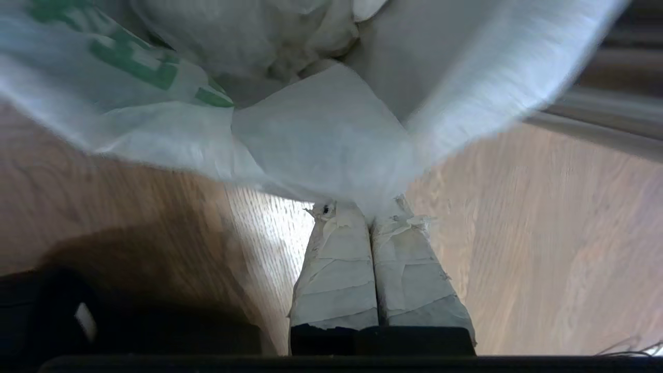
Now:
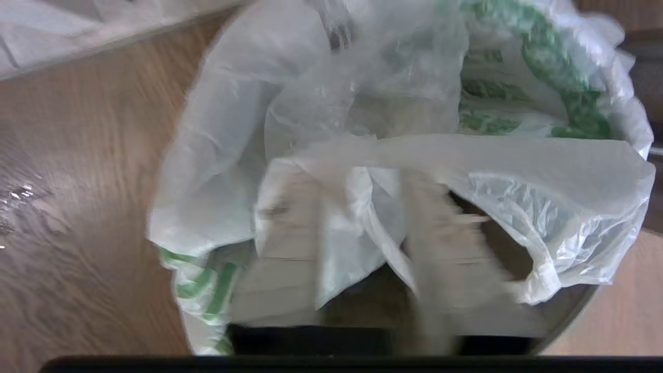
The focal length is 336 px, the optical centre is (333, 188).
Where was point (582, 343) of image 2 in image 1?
[481, 271]
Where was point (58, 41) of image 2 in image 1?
out of view
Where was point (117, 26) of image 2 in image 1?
out of view
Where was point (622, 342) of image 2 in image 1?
[513, 273]
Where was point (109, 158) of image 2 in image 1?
out of view
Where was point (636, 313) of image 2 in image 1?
[531, 247]
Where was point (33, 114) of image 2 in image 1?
out of view
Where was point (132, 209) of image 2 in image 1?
out of view
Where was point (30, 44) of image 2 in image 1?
out of view
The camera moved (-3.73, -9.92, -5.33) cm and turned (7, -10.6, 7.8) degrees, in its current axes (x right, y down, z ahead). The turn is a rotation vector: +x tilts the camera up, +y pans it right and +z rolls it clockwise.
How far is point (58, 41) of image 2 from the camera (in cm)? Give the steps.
Match in image 1: out of view, so can't triangulate
Depth ≈ 36.0 cm
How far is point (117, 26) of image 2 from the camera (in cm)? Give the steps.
Match in image 1: out of view, so can't triangulate
Depth ≈ 36.4 cm
